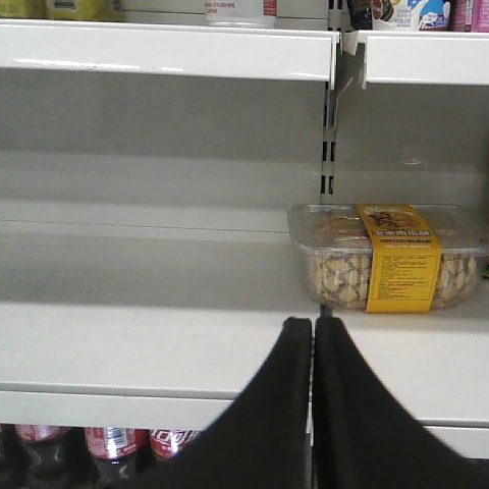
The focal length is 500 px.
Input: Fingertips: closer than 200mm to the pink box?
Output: no
